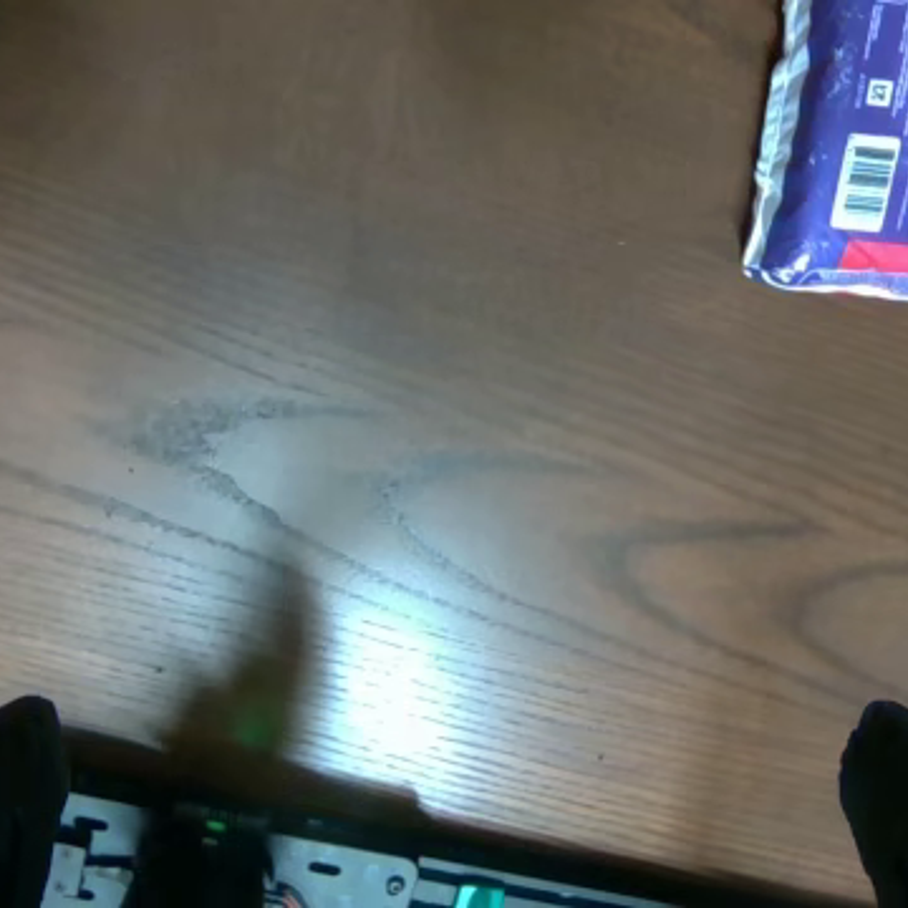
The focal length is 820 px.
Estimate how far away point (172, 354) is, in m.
0.35
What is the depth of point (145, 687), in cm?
38.5
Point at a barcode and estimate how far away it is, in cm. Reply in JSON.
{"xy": [873, 150], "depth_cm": 29.2}
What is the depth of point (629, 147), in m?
0.34
